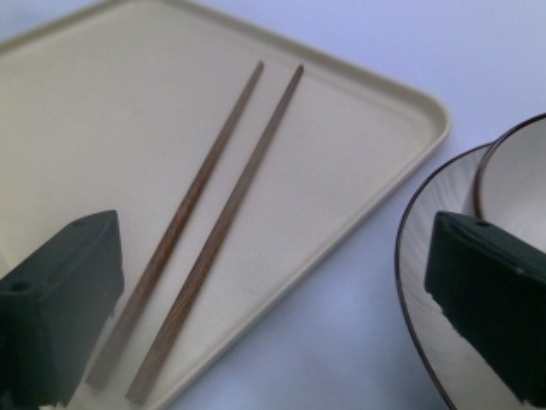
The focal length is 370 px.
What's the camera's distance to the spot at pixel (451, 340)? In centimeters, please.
13.8 centimeters

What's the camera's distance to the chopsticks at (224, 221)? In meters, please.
0.203 meters

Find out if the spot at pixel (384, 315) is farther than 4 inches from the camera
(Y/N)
Y

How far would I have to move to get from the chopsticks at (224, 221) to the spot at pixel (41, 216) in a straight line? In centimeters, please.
11.4 centimeters

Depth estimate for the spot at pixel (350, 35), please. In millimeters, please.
332 millimeters

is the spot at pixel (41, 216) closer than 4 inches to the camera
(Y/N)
N

